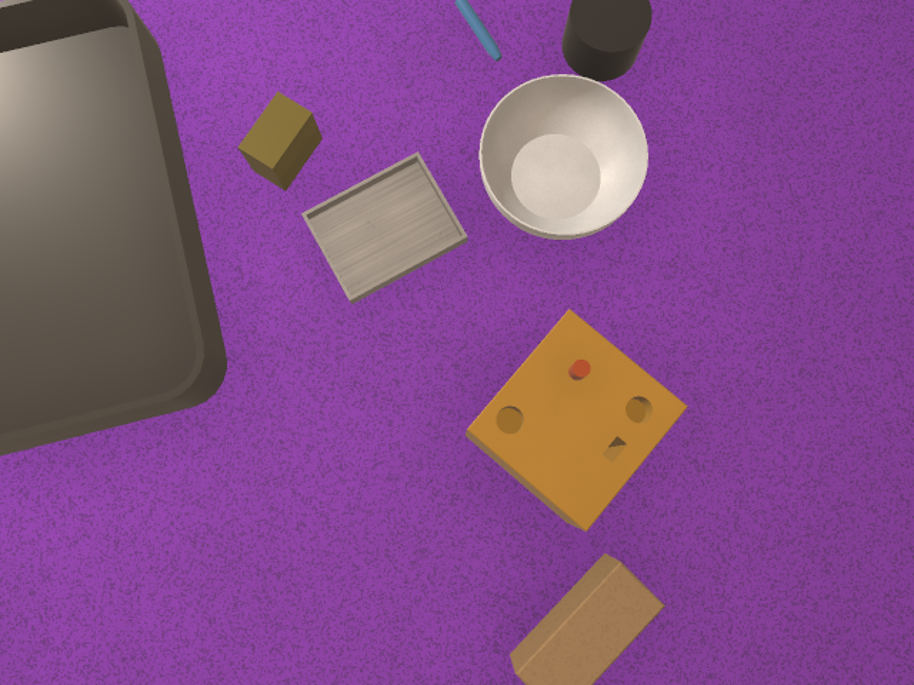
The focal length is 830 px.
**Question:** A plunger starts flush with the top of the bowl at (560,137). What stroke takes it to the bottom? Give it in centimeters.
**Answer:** 3.2

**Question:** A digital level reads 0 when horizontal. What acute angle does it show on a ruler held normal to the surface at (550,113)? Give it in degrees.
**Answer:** 43

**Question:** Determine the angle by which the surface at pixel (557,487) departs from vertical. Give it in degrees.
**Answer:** 90

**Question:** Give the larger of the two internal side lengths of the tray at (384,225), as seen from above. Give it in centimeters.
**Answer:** 6.5

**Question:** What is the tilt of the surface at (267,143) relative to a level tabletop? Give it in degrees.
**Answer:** 0

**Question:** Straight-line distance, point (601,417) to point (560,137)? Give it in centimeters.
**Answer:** 16.2

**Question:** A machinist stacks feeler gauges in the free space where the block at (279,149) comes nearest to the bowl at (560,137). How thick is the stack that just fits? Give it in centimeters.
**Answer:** 8.4

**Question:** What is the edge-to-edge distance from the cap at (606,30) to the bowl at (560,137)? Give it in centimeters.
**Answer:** 1.8

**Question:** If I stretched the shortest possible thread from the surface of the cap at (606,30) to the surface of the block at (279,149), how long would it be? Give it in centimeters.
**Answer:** 13.8

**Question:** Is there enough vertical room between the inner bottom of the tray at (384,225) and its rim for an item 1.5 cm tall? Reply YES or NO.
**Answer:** NO

